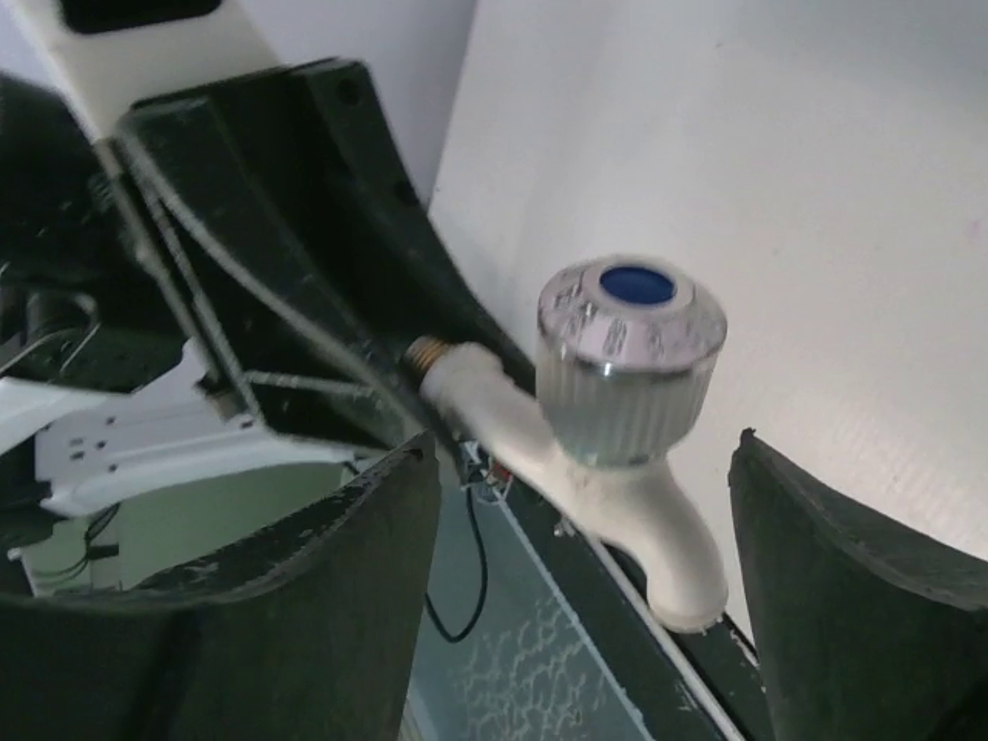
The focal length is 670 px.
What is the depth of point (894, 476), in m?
0.319
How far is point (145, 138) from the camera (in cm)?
16.1
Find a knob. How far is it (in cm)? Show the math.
Location: (630, 320)
Opposite edges: (628, 464), (633, 259)
Apparent span = √((633 - 628)² + (464 - 259)²) = 205 px
Real span ≈ 4.2 cm
Distance from the camera = focal length × real span / apparent span = 670 × 4.2 / 205 = 13.7 cm
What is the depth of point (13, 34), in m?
0.525
